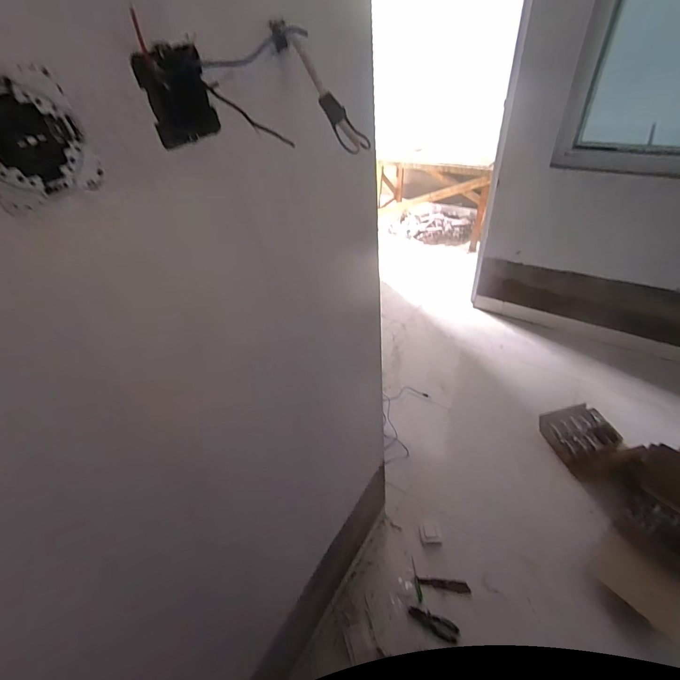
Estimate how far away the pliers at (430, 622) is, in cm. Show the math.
Edges: (407, 609), (459, 637)
Physical size across the view ~ 19.8 cm
Apparent size = sqrt((459 - 407)**2 + (637 - 609)**2) = 59 px
Focal length ~ 360 px
Distance = focal length * physical size / apparent size = 360 * 19.8 / 59 = 120.8 cm
